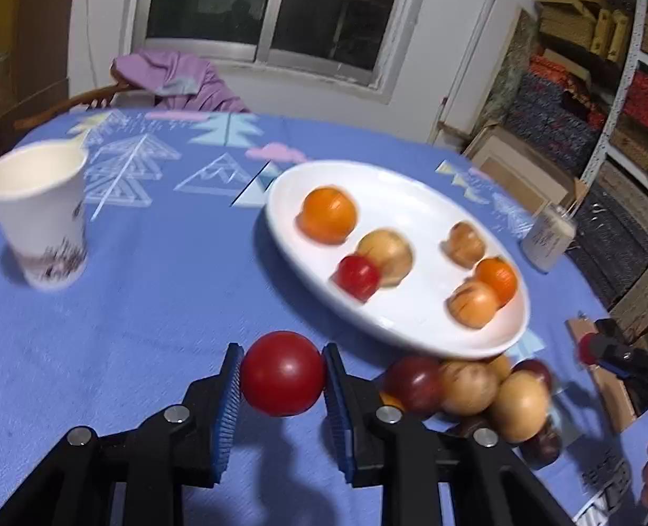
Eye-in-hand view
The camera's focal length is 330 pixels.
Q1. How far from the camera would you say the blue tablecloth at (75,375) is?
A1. 12.9 cm

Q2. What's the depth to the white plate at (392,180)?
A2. 36.7 cm

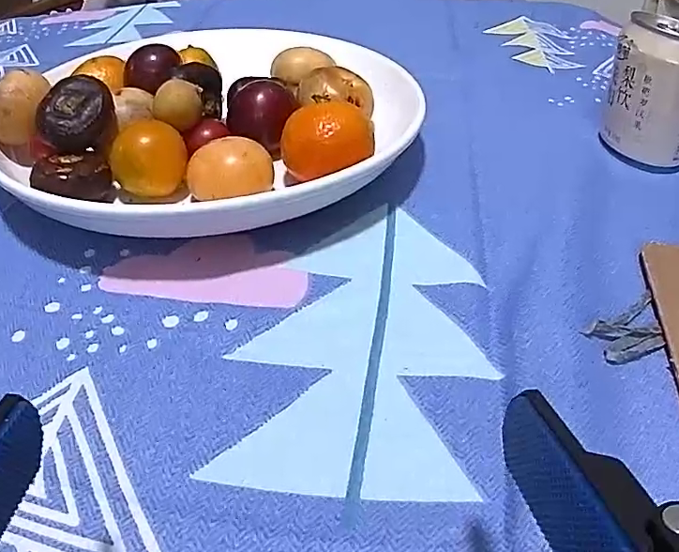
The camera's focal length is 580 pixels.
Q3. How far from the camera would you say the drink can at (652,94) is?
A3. 30.0 cm

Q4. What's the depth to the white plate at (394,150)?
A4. 25.8 cm

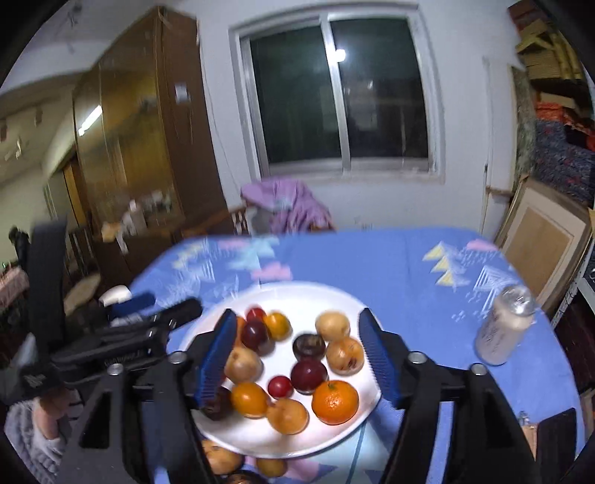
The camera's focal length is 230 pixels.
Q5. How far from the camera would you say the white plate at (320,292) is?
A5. 33.0 cm

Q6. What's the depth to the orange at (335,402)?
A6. 17.2 cm

